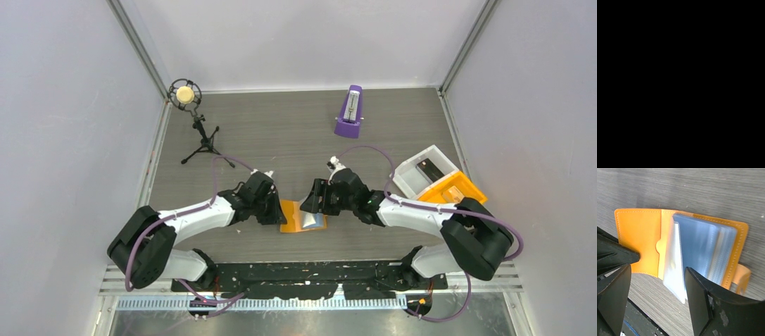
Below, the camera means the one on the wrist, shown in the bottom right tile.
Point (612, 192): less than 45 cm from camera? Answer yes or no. Yes
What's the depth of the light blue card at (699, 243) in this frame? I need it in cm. Approx. 16.1 cm
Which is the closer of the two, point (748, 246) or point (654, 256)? Point (748, 246)
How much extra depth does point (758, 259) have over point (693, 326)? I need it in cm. Approx. 4.0 cm
